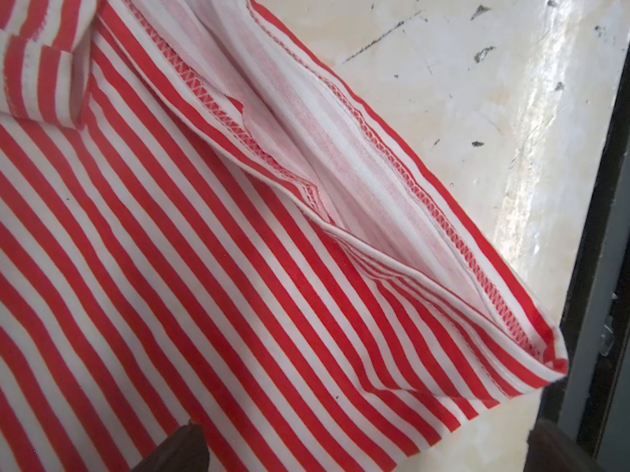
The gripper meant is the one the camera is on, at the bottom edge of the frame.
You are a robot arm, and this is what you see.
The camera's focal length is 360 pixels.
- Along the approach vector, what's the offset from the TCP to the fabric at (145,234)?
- About 6.6 centimeters
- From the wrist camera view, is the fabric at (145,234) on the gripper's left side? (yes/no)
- Yes
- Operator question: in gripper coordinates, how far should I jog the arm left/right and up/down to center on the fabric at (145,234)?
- Left by 8.3 centimeters; up by 2.8 centimeters
